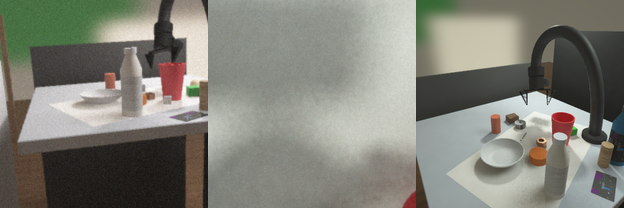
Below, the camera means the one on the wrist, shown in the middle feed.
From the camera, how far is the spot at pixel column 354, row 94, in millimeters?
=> The camera is 187 millimeters from the spot at pixel column 354, row 94.
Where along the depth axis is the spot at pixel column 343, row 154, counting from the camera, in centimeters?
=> Estimated at 21.0 centimeters.
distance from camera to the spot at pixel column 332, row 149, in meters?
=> I'd estimate 0.205 meters.
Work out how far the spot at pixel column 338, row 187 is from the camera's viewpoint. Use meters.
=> 0.226 meters.
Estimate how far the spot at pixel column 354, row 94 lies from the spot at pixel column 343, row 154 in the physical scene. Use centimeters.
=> Roughly 4.1 centimeters.
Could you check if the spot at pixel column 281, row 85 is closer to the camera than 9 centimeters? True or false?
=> false
